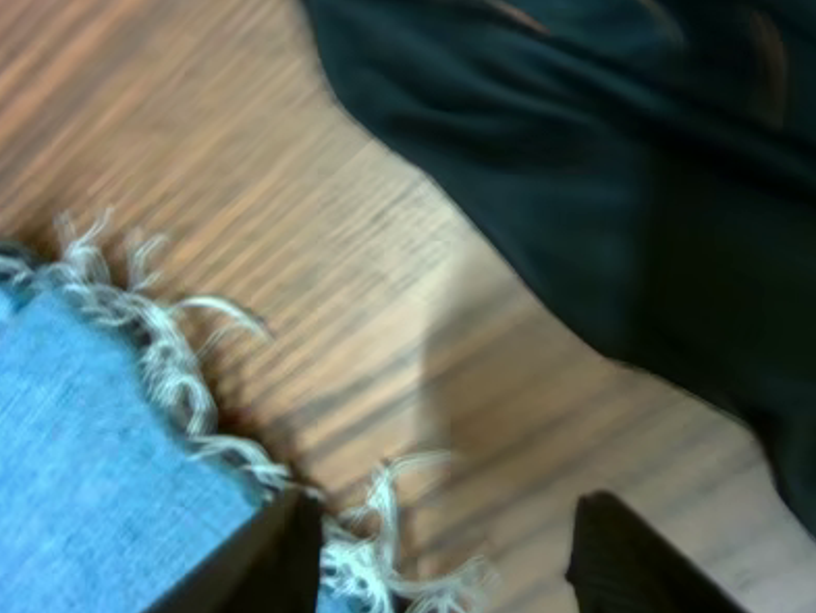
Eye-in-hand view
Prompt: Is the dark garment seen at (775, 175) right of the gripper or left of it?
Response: right

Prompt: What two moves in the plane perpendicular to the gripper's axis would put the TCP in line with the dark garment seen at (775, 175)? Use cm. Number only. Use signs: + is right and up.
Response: 5.0, 4.3

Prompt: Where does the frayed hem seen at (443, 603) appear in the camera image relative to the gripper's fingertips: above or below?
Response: below

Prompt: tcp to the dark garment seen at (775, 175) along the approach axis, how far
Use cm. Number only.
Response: 2.8

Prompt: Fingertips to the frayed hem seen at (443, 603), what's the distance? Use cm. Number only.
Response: 5.8

